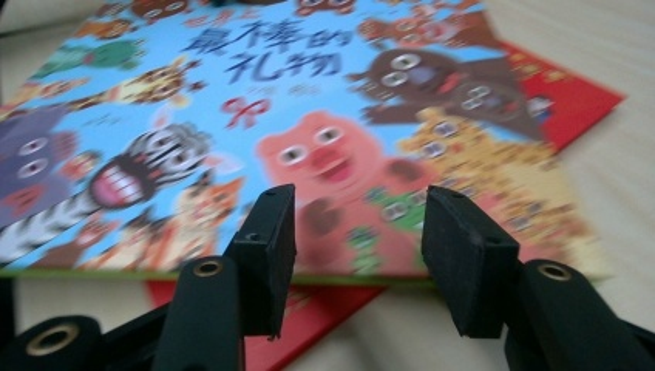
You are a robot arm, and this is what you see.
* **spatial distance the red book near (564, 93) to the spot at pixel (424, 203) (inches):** 5.4
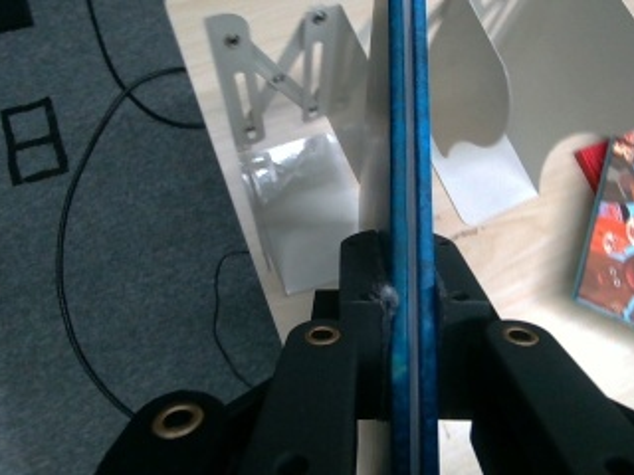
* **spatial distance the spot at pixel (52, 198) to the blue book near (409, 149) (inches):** 45.6
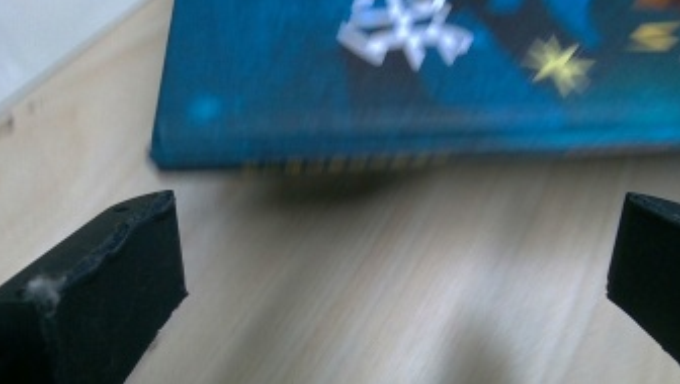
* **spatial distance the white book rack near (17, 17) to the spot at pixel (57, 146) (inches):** 2.6
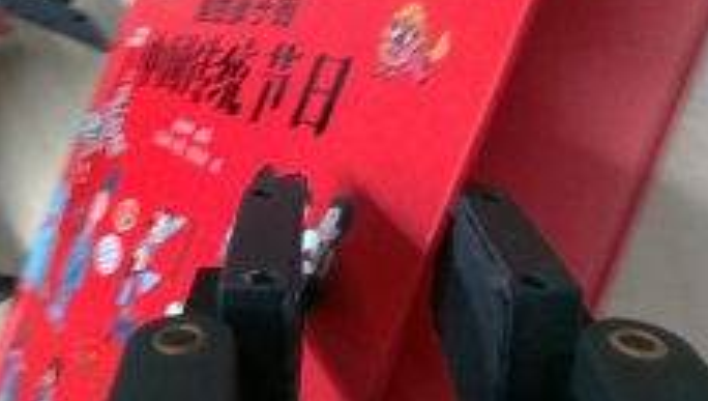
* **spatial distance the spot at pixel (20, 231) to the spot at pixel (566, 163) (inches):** 8.0
